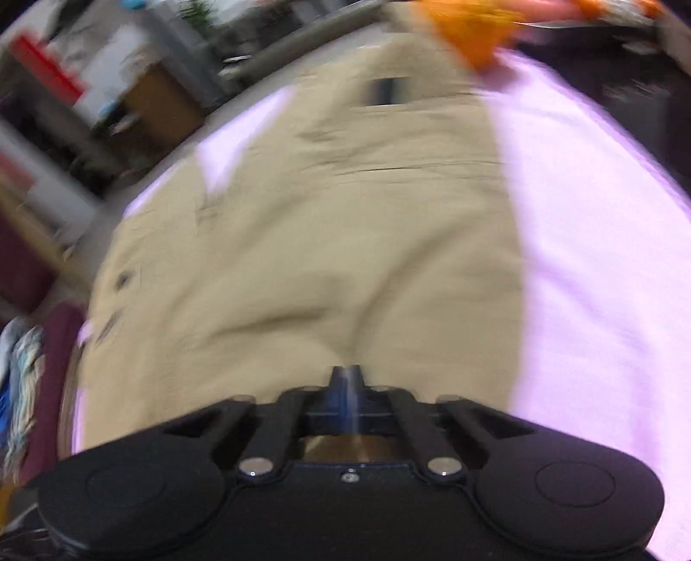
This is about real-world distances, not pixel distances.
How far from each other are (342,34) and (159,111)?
129.4 centimetres

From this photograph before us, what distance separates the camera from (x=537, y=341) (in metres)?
0.111

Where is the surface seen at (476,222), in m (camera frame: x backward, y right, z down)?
(-0.145, 0.060, -0.038)

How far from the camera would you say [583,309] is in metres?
0.106

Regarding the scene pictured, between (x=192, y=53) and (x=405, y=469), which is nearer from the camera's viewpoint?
(x=405, y=469)

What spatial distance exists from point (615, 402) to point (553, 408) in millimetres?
27

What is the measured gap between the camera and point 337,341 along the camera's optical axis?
14.7cm

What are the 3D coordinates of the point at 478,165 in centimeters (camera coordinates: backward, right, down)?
(-16.0, 7.1, -7.6)

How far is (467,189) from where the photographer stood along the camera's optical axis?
15.6 centimetres

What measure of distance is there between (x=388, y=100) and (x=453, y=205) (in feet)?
0.452

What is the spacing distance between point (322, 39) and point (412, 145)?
7.026ft

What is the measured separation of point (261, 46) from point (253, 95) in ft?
1.286

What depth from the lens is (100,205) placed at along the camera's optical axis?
2.595 metres

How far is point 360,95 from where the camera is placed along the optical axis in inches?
9.84

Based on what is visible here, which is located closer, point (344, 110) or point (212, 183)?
point (344, 110)

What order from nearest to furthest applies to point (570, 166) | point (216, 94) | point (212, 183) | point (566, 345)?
1. point (566, 345)
2. point (570, 166)
3. point (212, 183)
4. point (216, 94)

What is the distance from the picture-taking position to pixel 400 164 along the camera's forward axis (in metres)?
0.187

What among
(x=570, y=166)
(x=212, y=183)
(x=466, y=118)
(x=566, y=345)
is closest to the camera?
(x=566, y=345)

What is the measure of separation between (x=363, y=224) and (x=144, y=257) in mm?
288

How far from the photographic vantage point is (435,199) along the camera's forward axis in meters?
0.161

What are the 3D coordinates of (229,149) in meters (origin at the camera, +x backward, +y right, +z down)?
(-0.339, -0.149, -0.182)

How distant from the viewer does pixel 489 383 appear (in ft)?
0.368

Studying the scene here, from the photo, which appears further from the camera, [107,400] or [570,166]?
[107,400]
